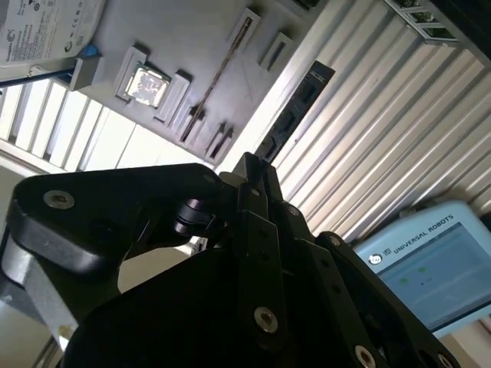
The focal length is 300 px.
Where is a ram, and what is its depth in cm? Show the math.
Position in the image: (299, 107)
Edge pixels: (263, 158), (325, 65)
Apparent span = √((325 − 263)² + (158 − 65)²) = 112 px
True span ≈ 5.2 cm
Depth = focal length × true span ÷ apparent span = 300 × 5.2 ÷ 112 = 13.9 cm
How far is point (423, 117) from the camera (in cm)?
33.1
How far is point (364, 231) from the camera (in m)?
0.403
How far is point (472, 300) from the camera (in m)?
0.416
